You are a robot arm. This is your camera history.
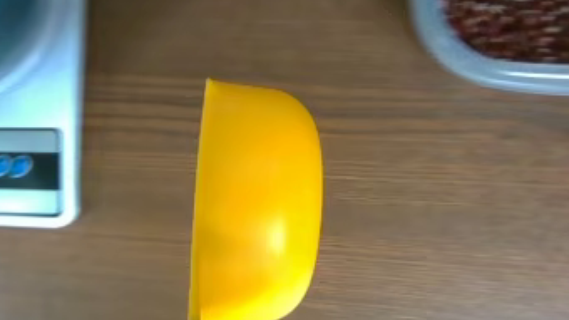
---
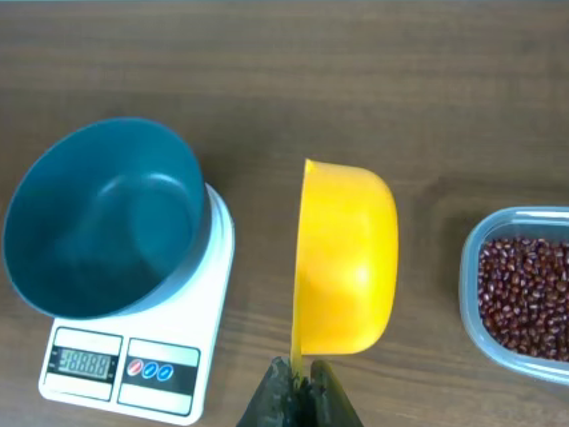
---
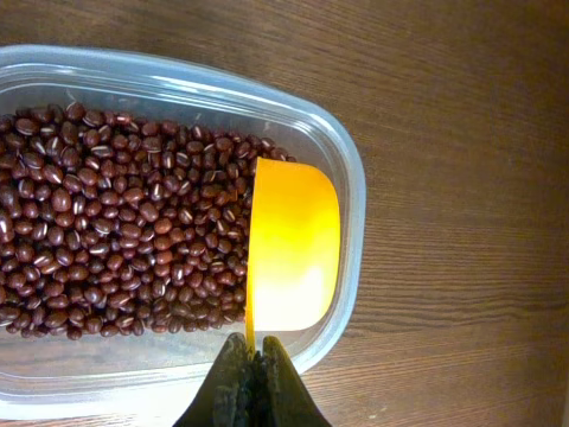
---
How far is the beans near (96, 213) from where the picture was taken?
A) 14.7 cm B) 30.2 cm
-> A) 14.7 cm
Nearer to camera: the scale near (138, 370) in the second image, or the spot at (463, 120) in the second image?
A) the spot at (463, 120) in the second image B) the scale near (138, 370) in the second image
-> B) the scale near (138, 370) in the second image
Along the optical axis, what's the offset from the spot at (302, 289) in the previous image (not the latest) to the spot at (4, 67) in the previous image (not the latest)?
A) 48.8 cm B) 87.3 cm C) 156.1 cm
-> A) 48.8 cm
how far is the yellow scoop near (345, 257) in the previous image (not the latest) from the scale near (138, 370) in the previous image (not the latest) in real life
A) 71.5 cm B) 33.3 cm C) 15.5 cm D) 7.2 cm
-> B) 33.3 cm
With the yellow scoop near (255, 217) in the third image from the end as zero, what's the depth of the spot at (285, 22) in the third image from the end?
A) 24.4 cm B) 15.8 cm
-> A) 24.4 cm
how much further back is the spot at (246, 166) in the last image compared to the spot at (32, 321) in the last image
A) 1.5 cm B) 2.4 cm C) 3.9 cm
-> C) 3.9 cm
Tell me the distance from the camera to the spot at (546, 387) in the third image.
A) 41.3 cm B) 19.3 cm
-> A) 41.3 cm
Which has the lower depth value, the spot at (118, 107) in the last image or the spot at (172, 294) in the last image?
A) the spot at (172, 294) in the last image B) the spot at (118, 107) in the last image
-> B) the spot at (118, 107) in the last image
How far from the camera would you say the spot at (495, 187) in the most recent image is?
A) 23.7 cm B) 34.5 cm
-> B) 34.5 cm
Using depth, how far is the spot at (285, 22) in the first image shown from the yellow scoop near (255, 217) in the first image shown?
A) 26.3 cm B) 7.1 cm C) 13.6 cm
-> A) 26.3 cm
